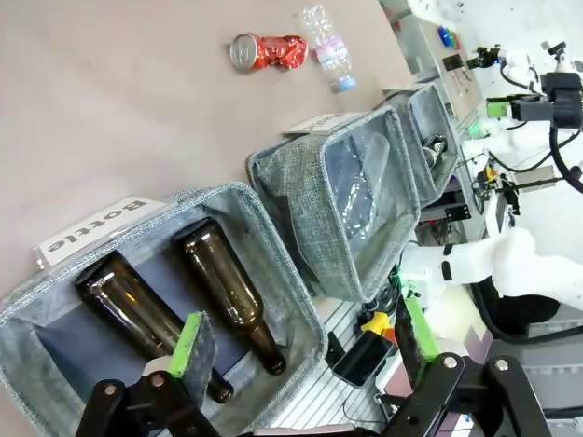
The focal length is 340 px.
Input: Less than 40 cm from the camera: is that where point (404,257) is?
1. No
2. Yes
Output: 1.
Input: How much more distant than point (111,389) is point (196,54)?
1. 57.4 cm
2. 107.4 cm
3. 30.7 cm
Output: 3.
Input: Which of point (278,274) or point (62,157) is the shorter distance from the camera?
1. point (278,274)
2. point (62,157)
Output: 2.
Input: hey which is further back, point (271,118) or point (498,186)
1. point (498,186)
2. point (271,118)
Output: 1.
